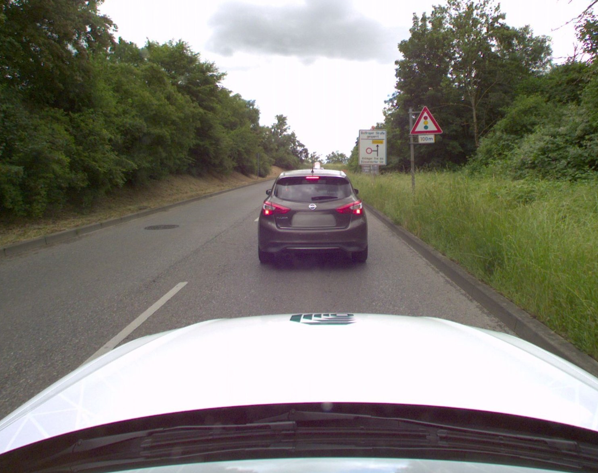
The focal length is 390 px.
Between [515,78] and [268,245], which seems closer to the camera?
[268,245]

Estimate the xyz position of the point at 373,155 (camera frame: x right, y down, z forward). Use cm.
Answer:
(424, -456, 2162)

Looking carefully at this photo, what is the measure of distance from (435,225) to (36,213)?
30.6 feet

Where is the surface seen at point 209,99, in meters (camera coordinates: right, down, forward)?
(-5.86, -8.80, 24.61)

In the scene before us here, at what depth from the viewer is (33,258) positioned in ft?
22.9

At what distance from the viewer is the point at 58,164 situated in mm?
10599

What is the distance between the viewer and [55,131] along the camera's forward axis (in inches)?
423

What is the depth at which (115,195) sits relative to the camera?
49.1 feet

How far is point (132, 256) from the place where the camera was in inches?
281

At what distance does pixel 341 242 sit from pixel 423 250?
1740 mm

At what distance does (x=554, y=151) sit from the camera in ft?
45.5

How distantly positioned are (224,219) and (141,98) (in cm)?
640

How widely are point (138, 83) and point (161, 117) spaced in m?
3.54

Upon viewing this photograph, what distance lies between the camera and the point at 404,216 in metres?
9.03

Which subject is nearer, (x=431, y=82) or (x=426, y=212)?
(x=426, y=212)

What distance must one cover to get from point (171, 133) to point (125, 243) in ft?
29.8

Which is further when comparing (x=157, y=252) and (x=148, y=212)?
(x=148, y=212)

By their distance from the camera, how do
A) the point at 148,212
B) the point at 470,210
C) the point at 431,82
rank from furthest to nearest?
the point at 431,82
the point at 148,212
the point at 470,210

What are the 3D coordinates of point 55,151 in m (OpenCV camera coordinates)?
(-6.03, -2.10, 9.72)

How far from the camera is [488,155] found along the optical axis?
2049 centimetres

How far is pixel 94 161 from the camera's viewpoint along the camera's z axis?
38.1 feet

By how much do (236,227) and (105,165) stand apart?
4.51m

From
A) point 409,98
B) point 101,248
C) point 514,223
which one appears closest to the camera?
point 514,223
